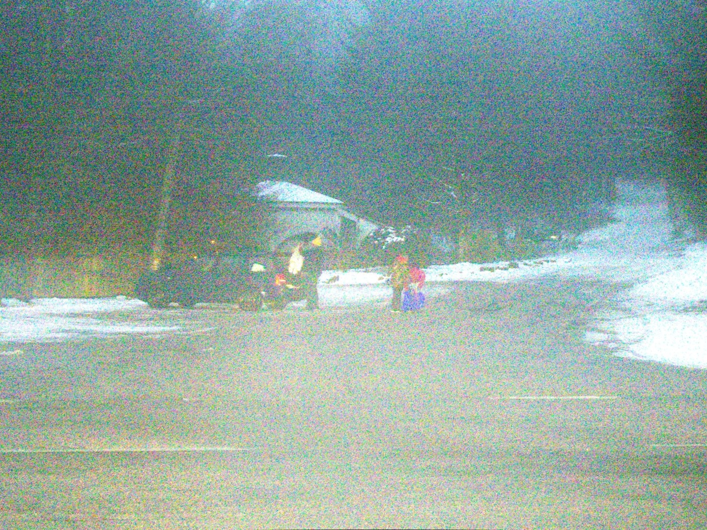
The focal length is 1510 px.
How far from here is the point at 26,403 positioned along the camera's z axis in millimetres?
14527

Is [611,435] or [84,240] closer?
[611,435]

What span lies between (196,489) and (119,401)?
208 inches

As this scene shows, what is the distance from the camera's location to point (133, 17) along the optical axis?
38278 millimetres

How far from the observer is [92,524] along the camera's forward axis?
330 inches

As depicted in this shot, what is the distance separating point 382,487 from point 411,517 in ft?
3.24

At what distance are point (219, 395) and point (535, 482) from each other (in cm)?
614

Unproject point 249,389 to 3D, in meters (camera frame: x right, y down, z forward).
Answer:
(-1.10, 1.30, 15.93)

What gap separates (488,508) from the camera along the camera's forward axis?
8.89 m

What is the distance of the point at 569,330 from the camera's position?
29619 millimetres

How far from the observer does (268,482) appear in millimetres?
9568

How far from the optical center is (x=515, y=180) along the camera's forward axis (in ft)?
222

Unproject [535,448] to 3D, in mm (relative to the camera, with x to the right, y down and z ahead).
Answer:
(1343, 1346, 11153)

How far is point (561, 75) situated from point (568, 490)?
57600 mm

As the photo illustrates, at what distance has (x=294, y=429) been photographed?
39.9 feet

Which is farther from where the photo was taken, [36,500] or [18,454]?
[18,454]

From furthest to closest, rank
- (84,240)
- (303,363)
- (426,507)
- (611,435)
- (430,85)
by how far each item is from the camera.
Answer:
(430,85)
(84,240)
(303,363)
(611,435)
(426,507)

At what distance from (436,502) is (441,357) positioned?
12.7 metres

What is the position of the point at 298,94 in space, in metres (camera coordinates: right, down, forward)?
(-1.51, -4.67, 41.79)

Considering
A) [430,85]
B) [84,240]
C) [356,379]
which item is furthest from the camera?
[430,85]

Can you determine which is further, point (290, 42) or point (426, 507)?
point (290, 42)

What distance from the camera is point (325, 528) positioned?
8132mm

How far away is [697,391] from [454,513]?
26.0 ft
